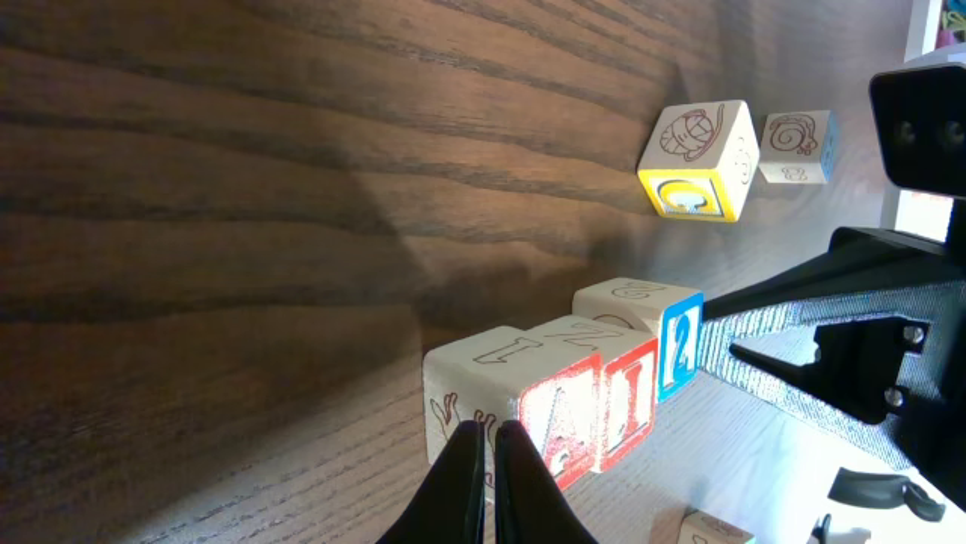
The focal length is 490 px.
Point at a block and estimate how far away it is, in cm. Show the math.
Pixel: (699, 159)
Edges: (640, 161), (756, 161)
Apparent size = 756 - 640 = 116 px
Physical size: about 4.1 cm
Depth = focal length * physical size / apparent size = 490 * 4.1 / 116 = 17.3 cm
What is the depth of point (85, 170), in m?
0.07
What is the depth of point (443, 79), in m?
0.11
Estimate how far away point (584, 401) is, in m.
0.11
